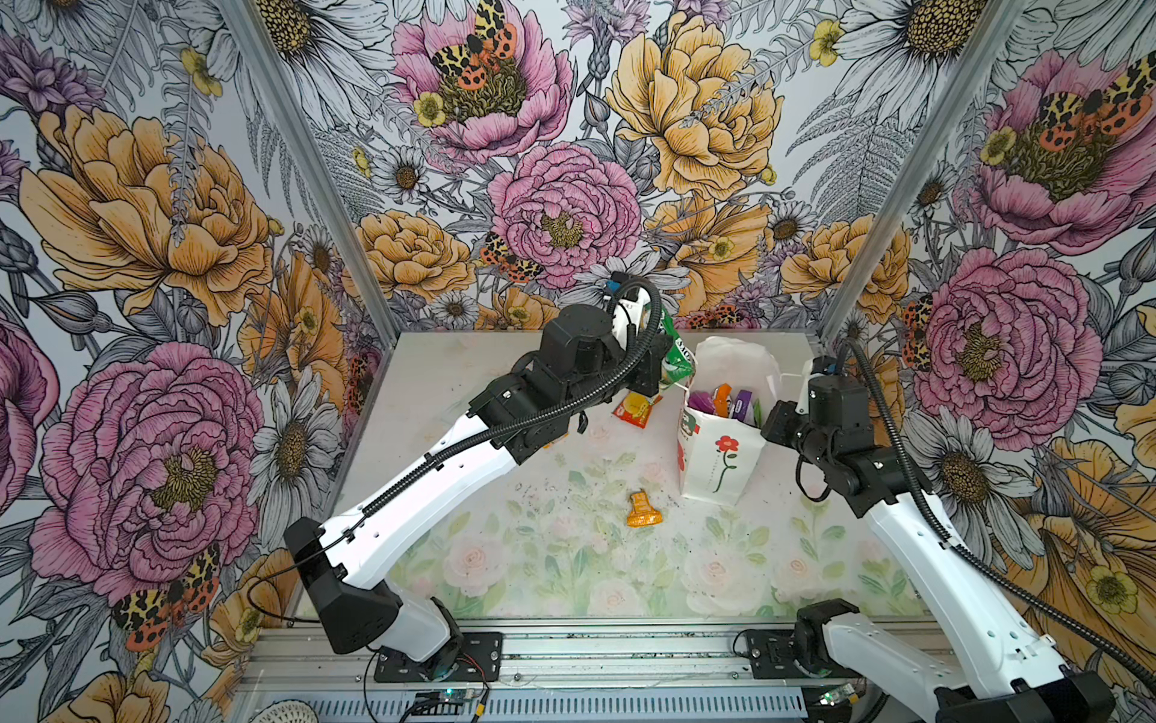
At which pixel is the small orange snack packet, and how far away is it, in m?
(642, 514), 0.899 m
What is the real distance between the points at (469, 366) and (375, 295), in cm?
28.6
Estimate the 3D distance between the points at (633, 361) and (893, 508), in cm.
33.6
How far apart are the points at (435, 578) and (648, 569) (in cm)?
38.9
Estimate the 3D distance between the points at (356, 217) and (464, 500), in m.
0.811
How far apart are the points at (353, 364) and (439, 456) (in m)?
0.774
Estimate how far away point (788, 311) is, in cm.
123.7
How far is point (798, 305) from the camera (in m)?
1.221
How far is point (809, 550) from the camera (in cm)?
87.2
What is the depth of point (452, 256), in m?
1.079
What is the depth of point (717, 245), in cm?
107.3
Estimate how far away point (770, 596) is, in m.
0.822
